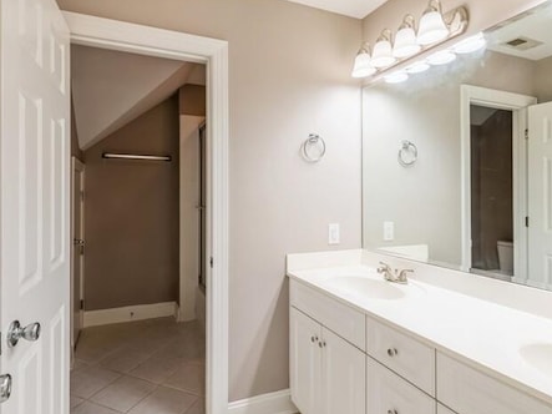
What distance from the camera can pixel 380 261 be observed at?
2.14 metres

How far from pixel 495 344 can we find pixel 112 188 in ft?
11.3

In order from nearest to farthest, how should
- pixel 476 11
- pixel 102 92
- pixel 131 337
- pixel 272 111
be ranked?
pixel 476 11 < pixel 272 111 < pixel 102 92 < pixel 131 337

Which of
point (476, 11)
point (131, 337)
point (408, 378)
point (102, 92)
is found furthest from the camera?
point (131, 337)

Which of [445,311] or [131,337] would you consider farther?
[131,337]

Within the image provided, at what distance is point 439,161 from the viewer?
6.20 feet

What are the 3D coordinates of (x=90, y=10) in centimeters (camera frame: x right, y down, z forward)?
(-90, -95, 155)

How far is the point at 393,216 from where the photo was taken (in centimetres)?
215

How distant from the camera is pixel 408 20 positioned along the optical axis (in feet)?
5.82

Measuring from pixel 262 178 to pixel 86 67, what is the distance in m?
1.62

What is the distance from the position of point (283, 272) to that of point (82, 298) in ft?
7.74

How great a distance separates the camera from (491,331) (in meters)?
1.24

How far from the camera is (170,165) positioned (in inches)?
149

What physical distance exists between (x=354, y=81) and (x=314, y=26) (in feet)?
1.43

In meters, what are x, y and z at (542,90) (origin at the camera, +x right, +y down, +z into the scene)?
(1.06, -0.47, 1.40)

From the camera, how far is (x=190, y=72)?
3.07 m

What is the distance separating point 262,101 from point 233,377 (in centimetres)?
158

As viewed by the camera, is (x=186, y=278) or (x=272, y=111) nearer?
(x=272, y=111)

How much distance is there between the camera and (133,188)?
3.61 metres

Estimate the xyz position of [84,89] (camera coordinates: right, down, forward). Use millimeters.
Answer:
(-1507, -925, 2559)

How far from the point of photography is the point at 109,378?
247cm

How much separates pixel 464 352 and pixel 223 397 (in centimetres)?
135

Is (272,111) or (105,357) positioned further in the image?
(105,357)
